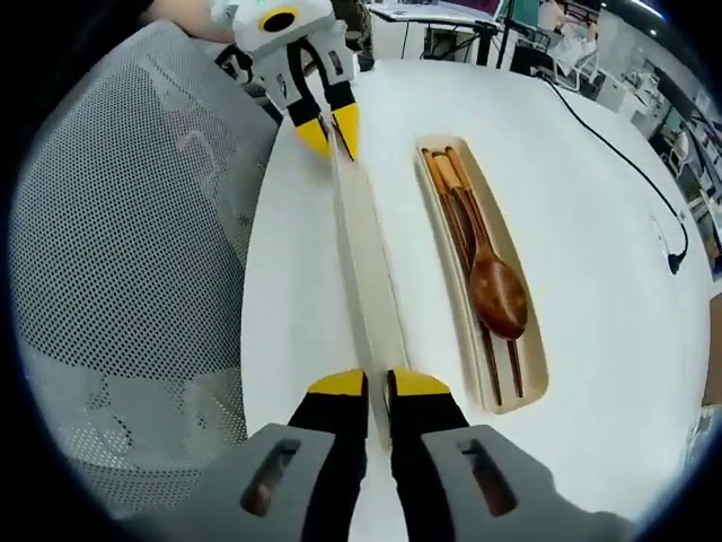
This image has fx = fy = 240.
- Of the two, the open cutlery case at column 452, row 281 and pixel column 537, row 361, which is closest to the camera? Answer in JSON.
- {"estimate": "pixel column 537, row 361"}
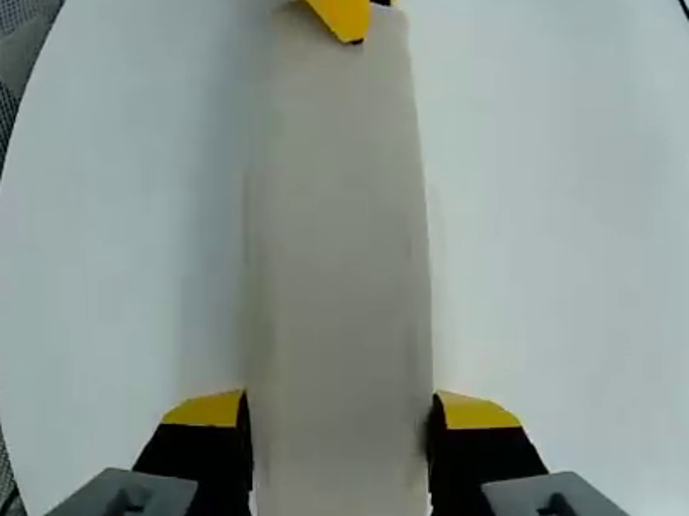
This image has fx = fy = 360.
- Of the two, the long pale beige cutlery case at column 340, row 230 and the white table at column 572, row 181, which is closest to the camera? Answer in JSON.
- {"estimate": "long pale beige cutlery case"}
